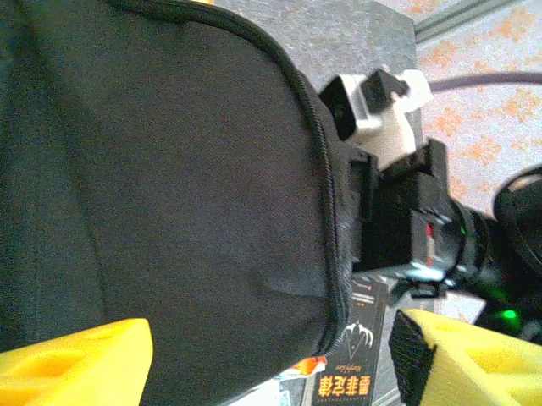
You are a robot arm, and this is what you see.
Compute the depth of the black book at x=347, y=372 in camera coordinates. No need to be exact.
Looks like 0.50 metres.
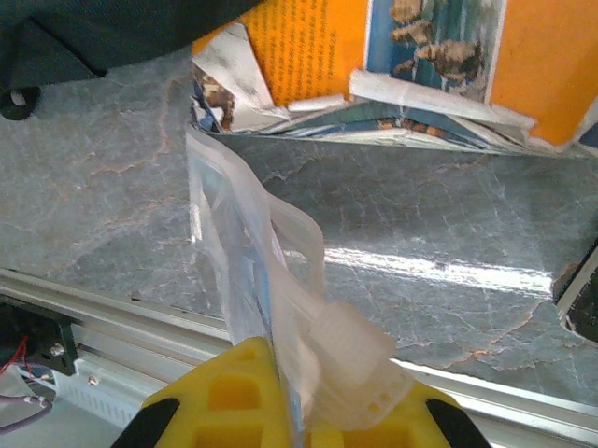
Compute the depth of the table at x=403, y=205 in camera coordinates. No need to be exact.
Looks like 0.19 metres.
